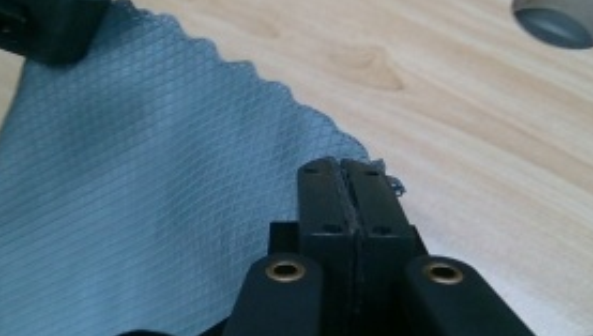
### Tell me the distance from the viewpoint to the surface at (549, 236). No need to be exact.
176 millimetres.

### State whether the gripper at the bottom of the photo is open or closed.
Closed

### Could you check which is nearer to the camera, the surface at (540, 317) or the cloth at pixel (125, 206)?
The cloth at pixel (125, 206).

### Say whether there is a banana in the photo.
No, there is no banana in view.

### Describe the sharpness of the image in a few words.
Somewhat soft and slightly blurry

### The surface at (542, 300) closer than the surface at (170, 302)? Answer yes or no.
No.

